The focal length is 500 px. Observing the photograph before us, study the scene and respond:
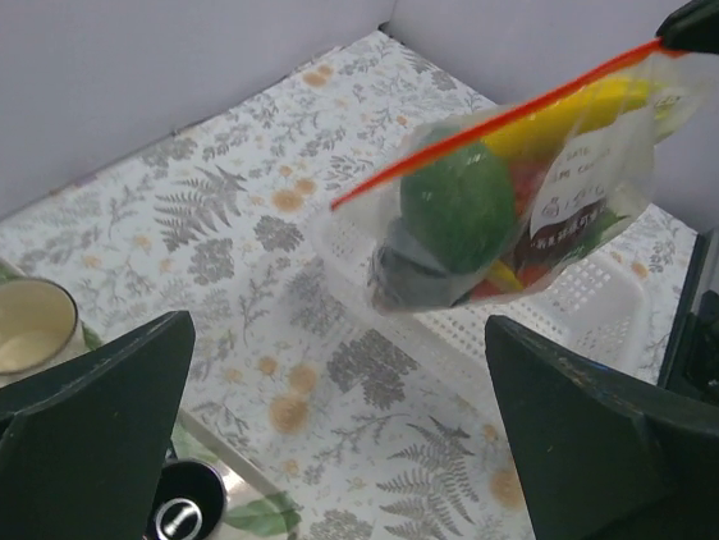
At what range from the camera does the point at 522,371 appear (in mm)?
121

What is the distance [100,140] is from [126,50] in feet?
0.375

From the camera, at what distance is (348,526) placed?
0.456m

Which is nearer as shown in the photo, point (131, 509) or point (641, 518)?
point (641, 518)

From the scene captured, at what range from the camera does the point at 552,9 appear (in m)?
0.862

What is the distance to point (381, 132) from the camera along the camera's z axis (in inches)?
31.89

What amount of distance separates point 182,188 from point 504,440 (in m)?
0.487

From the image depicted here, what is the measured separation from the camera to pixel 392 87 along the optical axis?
0.896 m

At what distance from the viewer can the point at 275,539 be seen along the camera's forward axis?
1.410 ft

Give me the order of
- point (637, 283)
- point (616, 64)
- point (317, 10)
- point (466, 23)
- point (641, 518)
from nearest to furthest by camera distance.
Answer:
point (641, 518) → point (616, 64) → point (637, 283) → point (317, 10) → point (466, 23)

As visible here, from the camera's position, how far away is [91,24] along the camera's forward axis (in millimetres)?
499

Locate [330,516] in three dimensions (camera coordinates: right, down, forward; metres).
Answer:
(-0.027, 0.224, 0.457)

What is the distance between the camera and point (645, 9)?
2.598 feet

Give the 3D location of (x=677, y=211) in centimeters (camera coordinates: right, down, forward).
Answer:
(58.6, -10.8, 93.6)

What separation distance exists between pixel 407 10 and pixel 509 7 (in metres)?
0.212

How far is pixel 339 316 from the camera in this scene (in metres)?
0.583

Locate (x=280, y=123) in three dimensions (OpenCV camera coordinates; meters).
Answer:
(-0.120, -0.223, 0.756)

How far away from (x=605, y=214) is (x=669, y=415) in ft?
0.912

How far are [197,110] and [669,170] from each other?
0.812 m

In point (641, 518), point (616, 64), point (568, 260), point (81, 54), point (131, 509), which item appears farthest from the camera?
point (81, 54)

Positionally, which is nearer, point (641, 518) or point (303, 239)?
point (641, 518)

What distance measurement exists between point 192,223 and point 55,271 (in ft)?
0.519

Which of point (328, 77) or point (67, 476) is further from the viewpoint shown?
point (328, 77)
